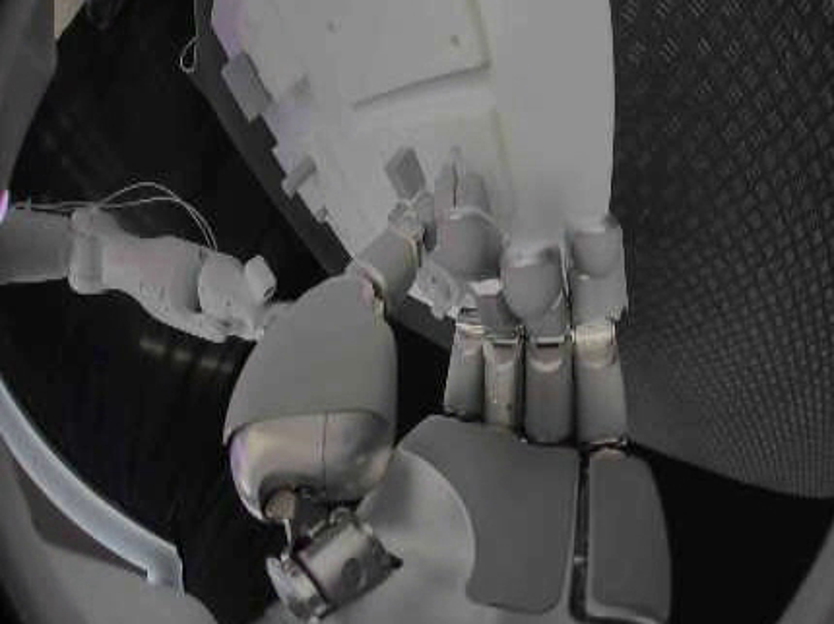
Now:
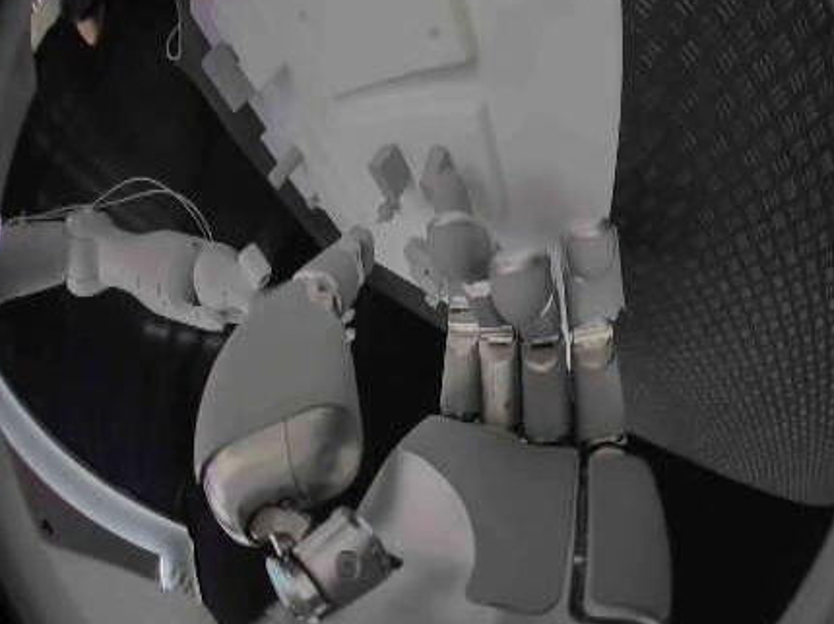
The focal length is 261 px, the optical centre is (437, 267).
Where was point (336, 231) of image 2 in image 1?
[339, 246]
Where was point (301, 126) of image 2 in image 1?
[316, 136]
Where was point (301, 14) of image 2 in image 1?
[327, 24]
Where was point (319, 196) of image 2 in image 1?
[327, 209]
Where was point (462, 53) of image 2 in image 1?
[478, 58]
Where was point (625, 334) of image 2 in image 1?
[626, 334]
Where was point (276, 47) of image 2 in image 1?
[297, 56]
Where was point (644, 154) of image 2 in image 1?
[639, 145]
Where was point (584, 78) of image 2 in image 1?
[584, 79]
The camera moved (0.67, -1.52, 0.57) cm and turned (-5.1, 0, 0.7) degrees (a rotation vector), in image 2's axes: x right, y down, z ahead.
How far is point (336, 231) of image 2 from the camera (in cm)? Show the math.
Same point in image 1: (339, 246)
Lens distortion: small
Corrected for the turn = (339, 246) rotated by (5.1, 0, -0.7) degrees = (338, 224)
Disparity in y = 224 - 231 = -7 px, too small to triangulate
Depth ≈ 44.4 cm
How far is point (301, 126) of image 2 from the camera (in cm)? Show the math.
Same point in image 1: (316, 136)
Lens distortion: too large to triangulate
Depth ≈ 20.1 cm
